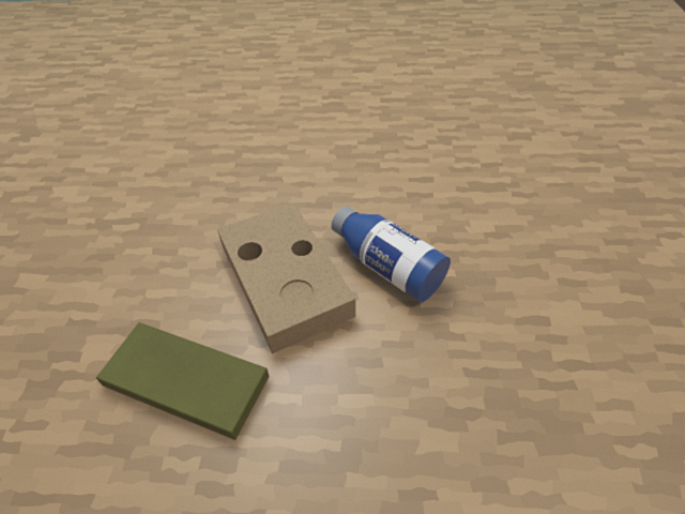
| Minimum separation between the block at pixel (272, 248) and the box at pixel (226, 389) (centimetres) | 2.1 cm |
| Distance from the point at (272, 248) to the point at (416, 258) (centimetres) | 14.1 cm |
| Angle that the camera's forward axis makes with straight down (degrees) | 41° |
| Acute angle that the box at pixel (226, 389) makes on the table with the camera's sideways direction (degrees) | 21° |
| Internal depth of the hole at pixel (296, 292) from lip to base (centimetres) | 0.3 cm |
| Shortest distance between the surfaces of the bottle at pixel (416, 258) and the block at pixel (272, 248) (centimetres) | 2.1 cm |
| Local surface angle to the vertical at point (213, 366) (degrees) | 90° |
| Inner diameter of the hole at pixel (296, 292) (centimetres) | 3.0 cm |
